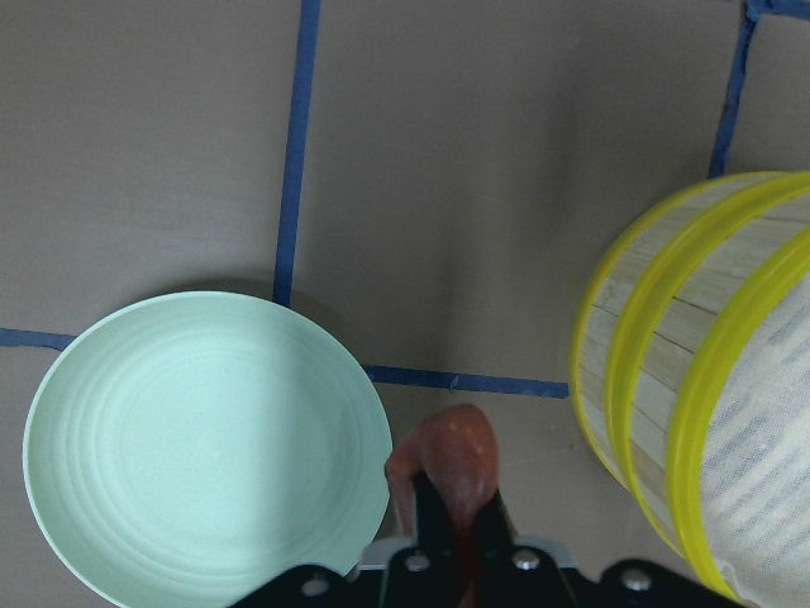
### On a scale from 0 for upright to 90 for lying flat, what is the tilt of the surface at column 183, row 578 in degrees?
61

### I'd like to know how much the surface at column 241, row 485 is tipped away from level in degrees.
1

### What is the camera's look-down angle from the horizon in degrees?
79

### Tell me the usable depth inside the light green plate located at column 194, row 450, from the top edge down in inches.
0.8

